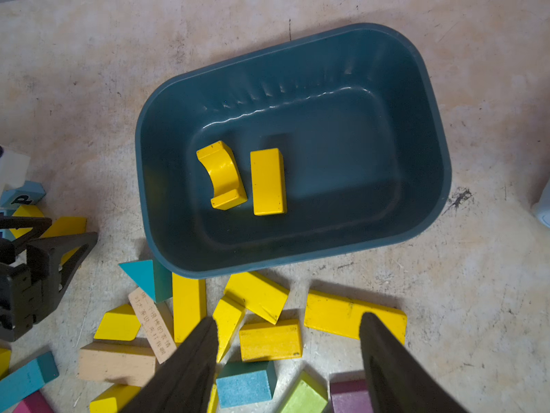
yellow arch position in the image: (221, 175)
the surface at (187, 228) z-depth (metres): 0.25
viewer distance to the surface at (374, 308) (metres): 0.21
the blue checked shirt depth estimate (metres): No blue checked shirt in this image
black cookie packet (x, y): No black cookie packet in view
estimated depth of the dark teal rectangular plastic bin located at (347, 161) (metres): 0.23
